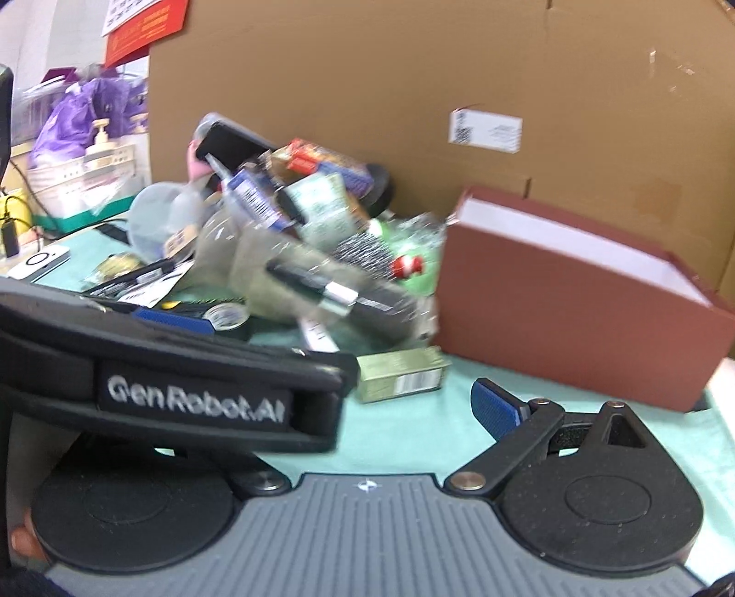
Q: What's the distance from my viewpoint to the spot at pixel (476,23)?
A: 27 centimeters
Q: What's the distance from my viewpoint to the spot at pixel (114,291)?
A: 26 centimeters
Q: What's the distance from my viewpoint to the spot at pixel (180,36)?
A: 38 centimeters
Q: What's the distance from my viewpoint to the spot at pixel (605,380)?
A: 23 centimeters
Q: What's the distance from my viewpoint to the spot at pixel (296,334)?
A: 27 centimeters
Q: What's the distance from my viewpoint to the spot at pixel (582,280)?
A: 20 centimeters
